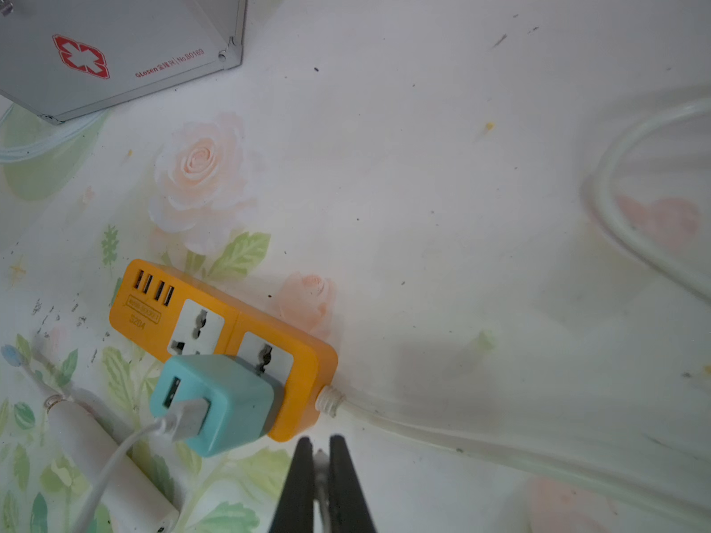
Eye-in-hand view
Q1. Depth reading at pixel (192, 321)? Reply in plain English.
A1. The z-distance from the camera to pixel (192, 321) is 17.3 cm.

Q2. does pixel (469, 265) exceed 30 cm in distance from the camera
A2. no

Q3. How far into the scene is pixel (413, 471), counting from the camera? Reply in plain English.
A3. The distance from the camera to pixel (413, 471) is 15.9 cm.

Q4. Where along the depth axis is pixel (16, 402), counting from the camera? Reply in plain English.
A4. In this image, the depth of pixel (16, 402) is roughly 24.1 cm.

